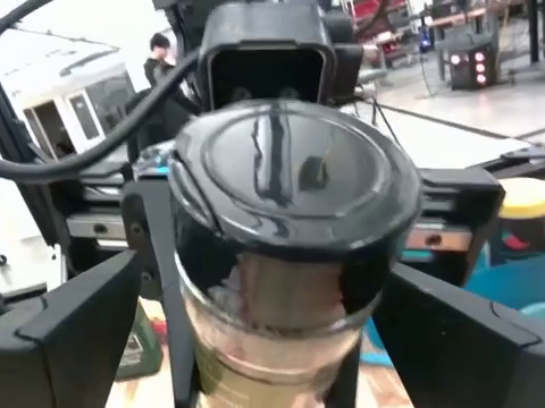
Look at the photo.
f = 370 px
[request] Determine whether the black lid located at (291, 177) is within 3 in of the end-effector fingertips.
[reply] yep
